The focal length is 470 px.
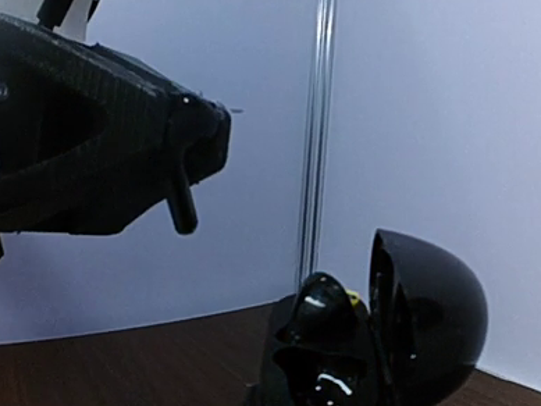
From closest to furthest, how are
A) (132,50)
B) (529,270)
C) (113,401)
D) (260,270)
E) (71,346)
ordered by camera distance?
1. (113,401)
2. (529,270)
3. (71,346)
4. (132,50)
5. (260,270)

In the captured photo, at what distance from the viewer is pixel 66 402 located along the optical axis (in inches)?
19.56

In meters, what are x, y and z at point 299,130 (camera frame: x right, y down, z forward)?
(0.057, -0.143, 0.917)

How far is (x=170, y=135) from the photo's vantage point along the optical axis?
10.1 centimetres

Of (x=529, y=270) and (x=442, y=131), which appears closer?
(x=529, y=270)

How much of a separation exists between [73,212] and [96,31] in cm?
61.2

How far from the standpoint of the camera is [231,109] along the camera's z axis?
81.9 centimetres

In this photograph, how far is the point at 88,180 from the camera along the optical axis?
109 mm

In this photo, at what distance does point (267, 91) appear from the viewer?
0.855m

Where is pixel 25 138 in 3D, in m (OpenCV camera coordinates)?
(-0.074, -0.018, 0.128)

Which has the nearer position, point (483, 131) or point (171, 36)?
point (483, 131)

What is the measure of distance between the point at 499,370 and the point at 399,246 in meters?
0.666

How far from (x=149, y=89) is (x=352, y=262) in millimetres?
810

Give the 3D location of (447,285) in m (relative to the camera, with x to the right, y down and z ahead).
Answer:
(0.030, 0.015, 0.076)

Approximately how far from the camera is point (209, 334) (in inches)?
28.51

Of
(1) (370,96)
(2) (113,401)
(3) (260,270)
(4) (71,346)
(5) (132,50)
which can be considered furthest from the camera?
(3) (260,270)

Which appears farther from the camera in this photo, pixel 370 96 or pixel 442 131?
pixel 370 96

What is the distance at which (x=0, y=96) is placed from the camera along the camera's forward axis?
12.3 centimetres

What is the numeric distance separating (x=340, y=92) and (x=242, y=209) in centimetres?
29.3

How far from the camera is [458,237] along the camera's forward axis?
68.5 cm

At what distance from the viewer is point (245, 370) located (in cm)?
62.7

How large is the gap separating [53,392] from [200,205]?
1.353 ft

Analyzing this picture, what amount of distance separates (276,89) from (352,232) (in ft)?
0.998
